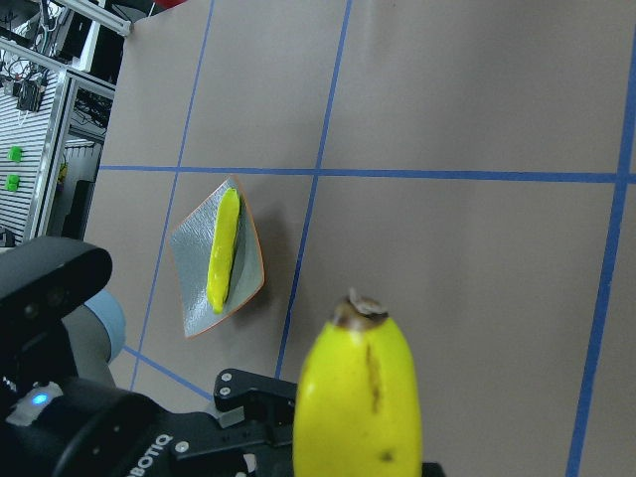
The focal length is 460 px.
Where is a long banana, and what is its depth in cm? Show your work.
Position in the image: (356, 421)
Opposite edges: (298, 384), (415, 384)
Span in the image = 415 − 298 = 117 px
True span ≈ 3.8 cm
Distance from the camera = focal length × true span / span in the image = 460 × 3.8 / 117 = 14.9 cm
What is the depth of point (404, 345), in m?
0.150
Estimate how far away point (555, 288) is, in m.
0.466
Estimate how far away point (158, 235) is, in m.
0.992
